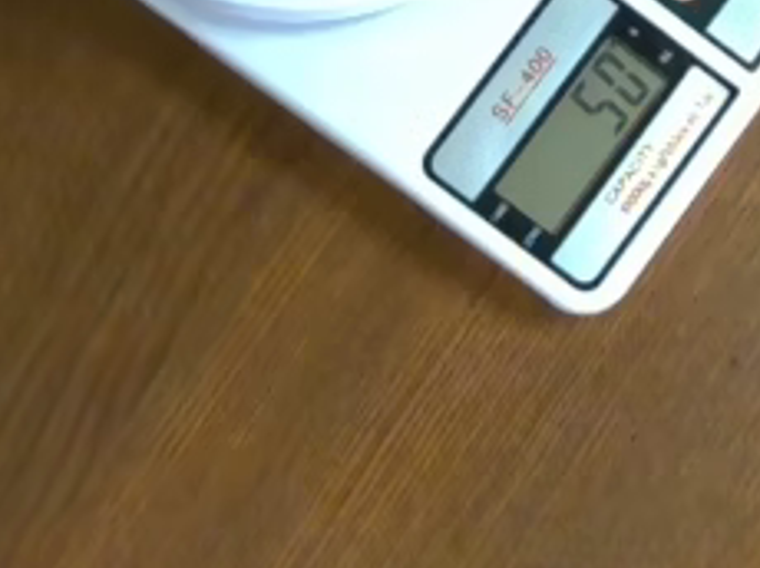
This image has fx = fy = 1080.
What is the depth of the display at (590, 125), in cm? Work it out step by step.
True span ~ 5.3 cm
Opposite edges: (522, 214), (643, 57)
Span in the image = sqrt((643 - 522)**2 + (214 - 57)**2) = 198 px
Depth = focal length * true span / span in the image = 1080 * 5.3 / 198 = 28.9 cm
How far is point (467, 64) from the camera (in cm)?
27.9
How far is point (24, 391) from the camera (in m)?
0.293
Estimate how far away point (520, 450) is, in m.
0.290
